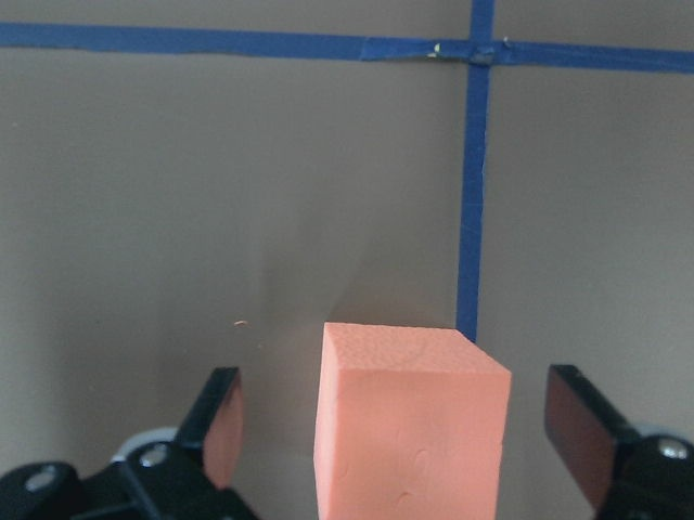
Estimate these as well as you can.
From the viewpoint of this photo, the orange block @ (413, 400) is 160 mm away.
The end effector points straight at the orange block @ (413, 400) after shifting 7 mm to the right and 6 mm down.
